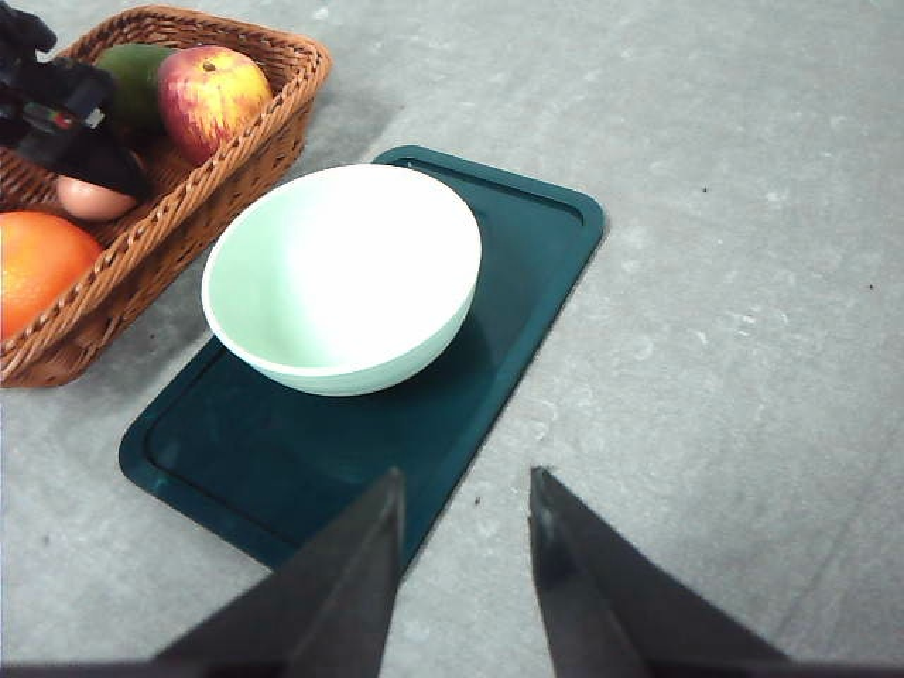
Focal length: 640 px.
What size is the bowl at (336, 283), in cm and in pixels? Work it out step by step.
Physical span ≈ 13.0 cm
Edges: (202, 279), (476, 279)
Span in the image = 476 − 202 = 274 px
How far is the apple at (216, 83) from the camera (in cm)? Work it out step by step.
Physical span ≈ 6.6 cm
Edges: (165, 126), (247, 58)
Span in the image = √((247 − 165)² + (126 − 58)²) = 107 px
Depth = focal length × physical span ÷ span in the image = 640 × 6.6 ÷ 107 = 39.5 cm
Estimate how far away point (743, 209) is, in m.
0.38
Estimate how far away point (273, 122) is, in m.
0.38
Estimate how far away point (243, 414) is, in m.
0.33
